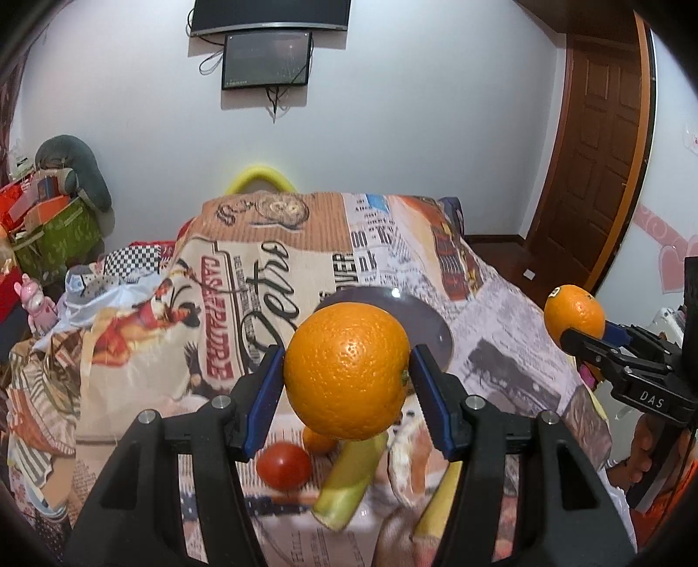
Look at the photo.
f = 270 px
The dark grey round plate has a depth from the camera of 15.2 in.
The nearer to the camera, of the red tomato and the big round orange at (347, 357), is the big round orange.
The estimated width of the big round orange at (347, 357) is 2.0 in.
